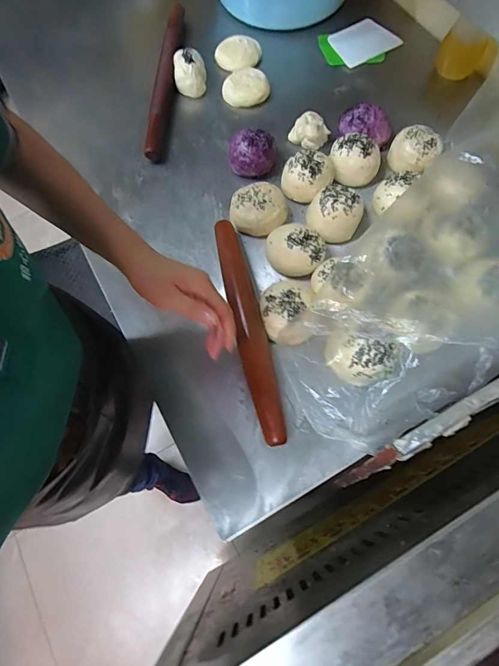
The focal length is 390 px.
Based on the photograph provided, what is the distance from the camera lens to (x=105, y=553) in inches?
51.47

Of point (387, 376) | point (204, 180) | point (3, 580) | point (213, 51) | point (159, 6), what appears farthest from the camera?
point (3, 580)

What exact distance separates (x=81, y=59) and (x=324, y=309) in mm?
820

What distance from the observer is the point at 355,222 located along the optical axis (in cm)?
61.5

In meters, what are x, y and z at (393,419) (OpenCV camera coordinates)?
(0.194, 0.116, 0.530)

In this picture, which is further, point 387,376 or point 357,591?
point 387,376

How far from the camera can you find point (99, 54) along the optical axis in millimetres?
876

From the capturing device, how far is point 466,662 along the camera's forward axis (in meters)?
0.369

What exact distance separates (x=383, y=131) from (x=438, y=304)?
369 mm

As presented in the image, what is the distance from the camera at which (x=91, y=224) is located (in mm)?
409

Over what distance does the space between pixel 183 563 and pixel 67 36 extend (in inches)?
58.61

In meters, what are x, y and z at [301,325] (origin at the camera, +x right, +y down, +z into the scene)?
(0.071, -0.010, 0.534)

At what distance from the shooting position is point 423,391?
53.6 centimetres

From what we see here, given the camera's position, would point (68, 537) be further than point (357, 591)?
Yes

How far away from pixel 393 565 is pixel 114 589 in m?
1.181

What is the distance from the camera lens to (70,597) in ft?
4.072

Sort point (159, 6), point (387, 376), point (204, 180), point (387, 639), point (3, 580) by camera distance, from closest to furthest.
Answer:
point (387, 639)
point (387, 376)
point (204, 180)
point (159, 6)
point (3, 580)

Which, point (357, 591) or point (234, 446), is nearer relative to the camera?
point (357, 591)

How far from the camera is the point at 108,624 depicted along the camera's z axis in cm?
120.7

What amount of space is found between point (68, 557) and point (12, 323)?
1.338 meters

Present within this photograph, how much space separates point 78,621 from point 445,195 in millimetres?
1500

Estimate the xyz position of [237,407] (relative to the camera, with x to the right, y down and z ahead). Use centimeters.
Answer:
(-1.7, 10.3, 54.4)

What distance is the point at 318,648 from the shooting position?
0.385m
